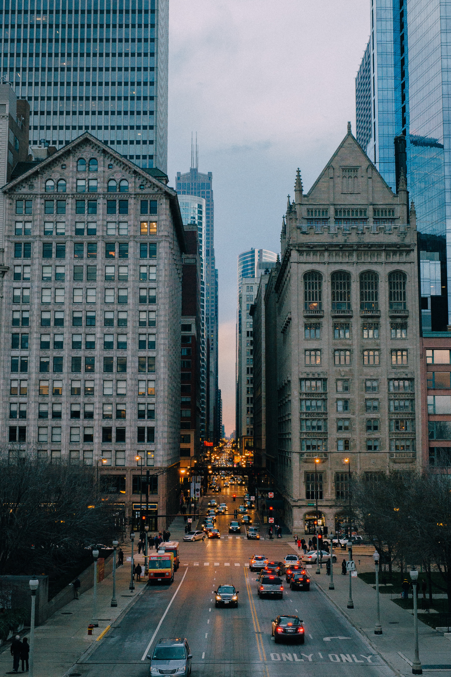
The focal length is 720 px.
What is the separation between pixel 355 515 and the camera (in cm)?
6225

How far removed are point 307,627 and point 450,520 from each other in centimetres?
977

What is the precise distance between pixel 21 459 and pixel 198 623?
21789mm

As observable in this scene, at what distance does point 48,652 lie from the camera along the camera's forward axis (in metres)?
34.0

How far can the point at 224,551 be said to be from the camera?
75.0 m

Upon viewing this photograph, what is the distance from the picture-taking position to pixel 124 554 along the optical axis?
72.6 meters

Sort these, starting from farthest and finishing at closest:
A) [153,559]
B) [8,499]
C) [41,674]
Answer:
1. [153,559]
2. [8,499]
3. [41,674]

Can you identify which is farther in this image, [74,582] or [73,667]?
[74,582]

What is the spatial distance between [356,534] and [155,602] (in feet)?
120

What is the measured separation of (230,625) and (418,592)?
16074mm

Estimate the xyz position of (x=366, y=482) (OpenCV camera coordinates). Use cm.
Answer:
(1393, 1420, 7131)

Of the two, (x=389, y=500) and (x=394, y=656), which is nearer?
(x=394, y=656)

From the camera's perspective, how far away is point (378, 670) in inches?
1222

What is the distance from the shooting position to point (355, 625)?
4016 centimetres

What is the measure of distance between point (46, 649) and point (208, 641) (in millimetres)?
7824

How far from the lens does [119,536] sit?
63.5m

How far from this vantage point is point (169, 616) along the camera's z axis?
42.4 m

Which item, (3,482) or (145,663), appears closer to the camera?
(145,663)

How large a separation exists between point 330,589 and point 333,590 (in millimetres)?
392

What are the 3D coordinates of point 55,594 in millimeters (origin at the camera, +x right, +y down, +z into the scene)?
(-10519, 15789, 44625)

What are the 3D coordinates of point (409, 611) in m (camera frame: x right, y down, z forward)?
(11.18, 16.63, 43.97)

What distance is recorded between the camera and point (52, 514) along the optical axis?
159 feet

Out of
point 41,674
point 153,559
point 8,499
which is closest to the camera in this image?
point 41,674
